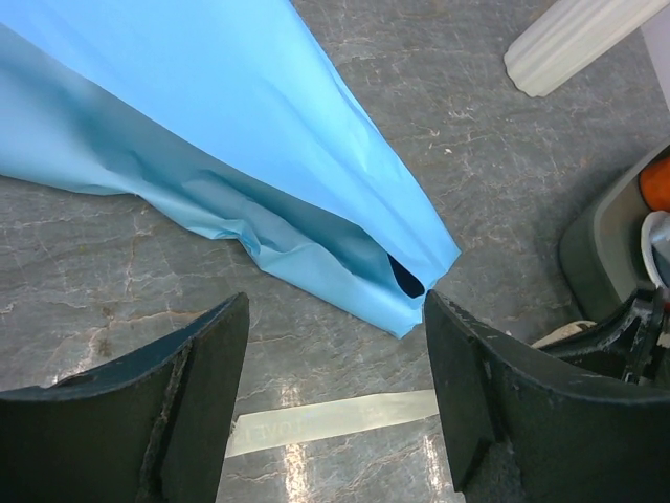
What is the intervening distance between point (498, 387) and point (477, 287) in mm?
346

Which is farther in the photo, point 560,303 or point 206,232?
point 560,303

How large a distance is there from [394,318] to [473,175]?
0.21 meters

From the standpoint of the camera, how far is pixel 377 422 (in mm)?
328

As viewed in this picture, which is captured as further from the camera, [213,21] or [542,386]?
[213,21]

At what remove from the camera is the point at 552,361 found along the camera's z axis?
3.48 inches

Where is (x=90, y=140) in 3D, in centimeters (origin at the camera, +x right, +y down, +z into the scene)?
(-15.9, -7.2, 25.8)

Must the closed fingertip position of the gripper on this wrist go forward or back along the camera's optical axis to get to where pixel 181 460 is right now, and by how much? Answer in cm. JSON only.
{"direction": "back", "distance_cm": 6.3}

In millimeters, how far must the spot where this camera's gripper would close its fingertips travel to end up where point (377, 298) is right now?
171

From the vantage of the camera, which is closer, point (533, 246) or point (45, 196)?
point (45, 196)

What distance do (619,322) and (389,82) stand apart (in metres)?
0.31

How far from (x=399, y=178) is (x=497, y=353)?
23.1 centimetres

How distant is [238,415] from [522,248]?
0.34 metres

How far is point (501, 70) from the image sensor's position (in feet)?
1.74

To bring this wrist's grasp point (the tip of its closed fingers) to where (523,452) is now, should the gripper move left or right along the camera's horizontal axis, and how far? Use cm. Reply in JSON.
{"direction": "right", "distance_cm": 3.3}

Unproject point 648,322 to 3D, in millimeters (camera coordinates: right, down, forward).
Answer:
(206, 46, 271)

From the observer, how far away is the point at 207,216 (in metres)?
0.29

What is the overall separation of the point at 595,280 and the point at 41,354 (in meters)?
0.48

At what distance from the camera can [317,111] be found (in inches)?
9.51

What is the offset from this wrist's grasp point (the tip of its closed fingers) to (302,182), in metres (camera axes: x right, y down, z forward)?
(-0.019, -0.056, 0.068)

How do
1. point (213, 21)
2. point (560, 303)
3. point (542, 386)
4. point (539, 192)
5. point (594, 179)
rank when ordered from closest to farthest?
point (542, 386)
point (213, 21)
point (560, 303)
point (539, 192)
point (594, 179)

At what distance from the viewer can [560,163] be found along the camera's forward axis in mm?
525

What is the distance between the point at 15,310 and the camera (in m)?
0.25

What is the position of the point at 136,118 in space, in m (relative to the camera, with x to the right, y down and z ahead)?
(-0.133, -0.087, 0.264)

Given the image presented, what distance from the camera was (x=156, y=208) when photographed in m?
0.28

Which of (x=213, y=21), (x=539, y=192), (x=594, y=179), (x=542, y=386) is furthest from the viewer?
(x=594, y=179)

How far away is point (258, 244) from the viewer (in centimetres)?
29.7
